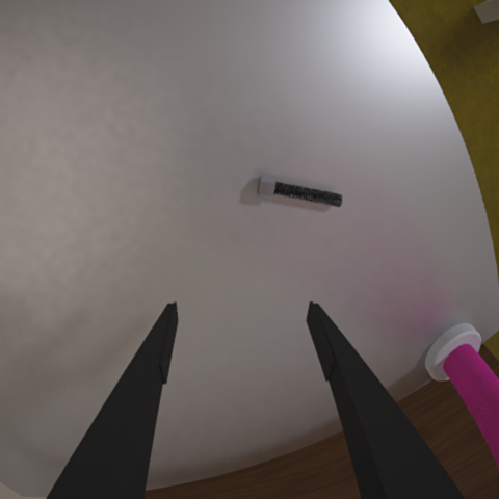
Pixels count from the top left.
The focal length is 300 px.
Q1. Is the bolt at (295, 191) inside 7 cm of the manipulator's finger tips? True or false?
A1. False

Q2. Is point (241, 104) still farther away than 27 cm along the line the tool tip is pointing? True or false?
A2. False

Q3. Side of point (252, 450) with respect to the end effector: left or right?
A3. Right

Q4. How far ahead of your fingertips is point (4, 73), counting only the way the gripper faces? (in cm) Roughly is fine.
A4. 15 cm

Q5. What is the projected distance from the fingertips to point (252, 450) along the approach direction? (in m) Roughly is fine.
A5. 0.11 m

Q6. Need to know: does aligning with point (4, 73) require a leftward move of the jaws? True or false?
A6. True

